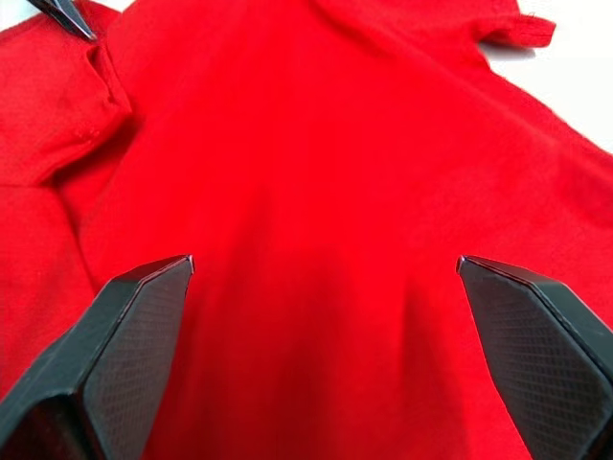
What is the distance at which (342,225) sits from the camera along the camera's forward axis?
146 mm

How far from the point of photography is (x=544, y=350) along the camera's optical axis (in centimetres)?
6.7

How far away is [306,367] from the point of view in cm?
11.6

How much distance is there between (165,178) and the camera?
0.474 feet

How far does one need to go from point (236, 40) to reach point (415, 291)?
154 mm

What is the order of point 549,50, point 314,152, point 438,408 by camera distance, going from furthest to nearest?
point 549,50
point 314,152
point 438,408

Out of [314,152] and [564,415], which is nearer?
[564,415]

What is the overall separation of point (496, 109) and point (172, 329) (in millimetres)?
169

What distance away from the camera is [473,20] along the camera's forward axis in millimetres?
209

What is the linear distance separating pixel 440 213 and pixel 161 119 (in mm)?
122

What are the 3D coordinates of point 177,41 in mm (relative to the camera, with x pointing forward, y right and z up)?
(185, -64, 92)

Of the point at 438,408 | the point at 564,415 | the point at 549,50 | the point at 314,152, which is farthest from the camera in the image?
the point at 549,50

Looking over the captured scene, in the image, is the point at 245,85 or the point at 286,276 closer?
the point at 286,276

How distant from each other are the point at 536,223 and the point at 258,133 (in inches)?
4.80

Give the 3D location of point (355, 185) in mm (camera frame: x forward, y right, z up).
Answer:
(157, 21, 17)

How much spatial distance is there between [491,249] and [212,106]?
0.133 m

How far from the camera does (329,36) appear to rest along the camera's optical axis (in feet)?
0.684

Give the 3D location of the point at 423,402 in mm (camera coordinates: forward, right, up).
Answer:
(111, 35, -53)

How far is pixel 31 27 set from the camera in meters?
0.205

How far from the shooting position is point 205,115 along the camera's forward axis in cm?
16.7

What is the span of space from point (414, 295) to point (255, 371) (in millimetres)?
60

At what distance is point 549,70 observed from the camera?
20.1cm

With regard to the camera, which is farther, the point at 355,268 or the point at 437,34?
the point at 437,34
